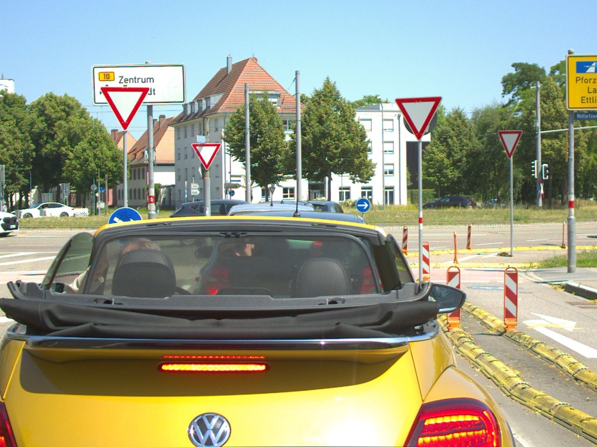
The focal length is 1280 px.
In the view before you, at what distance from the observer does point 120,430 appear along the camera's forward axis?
3.37 m

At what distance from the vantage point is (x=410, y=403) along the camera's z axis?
354 cm

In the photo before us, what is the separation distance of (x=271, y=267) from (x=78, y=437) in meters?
1.43

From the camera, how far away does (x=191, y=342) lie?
3711mm

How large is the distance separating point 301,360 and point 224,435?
40 centimetres

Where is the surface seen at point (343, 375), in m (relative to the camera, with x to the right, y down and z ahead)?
(0.12, 0.41, 3.46)

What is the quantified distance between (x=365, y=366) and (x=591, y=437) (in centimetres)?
499

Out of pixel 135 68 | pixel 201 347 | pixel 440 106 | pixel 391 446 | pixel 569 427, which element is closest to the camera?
pixel 391 446

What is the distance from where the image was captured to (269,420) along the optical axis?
11.3ft

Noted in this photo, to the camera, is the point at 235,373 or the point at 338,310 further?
the point at 338,310

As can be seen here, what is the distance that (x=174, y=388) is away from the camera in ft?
11.6

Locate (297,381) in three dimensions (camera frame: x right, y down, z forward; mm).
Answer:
(-3, 431, 3509)

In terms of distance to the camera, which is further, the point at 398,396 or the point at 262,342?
the point at 262,342

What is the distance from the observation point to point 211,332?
3721 mm

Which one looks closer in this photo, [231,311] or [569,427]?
[231,311]

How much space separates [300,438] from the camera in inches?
133

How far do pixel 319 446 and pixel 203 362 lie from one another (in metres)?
0.44

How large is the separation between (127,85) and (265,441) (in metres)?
22.6

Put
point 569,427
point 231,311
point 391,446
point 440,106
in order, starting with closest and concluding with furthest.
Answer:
1. point 391,446
2. point 231,311
3. point 569,427
4. point 440,106

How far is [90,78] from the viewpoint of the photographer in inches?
989

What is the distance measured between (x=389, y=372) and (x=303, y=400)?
0.25 metres

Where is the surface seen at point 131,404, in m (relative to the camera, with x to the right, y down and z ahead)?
(-0.45, 0.49, 3.46)

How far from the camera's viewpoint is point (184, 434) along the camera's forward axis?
3406 mm
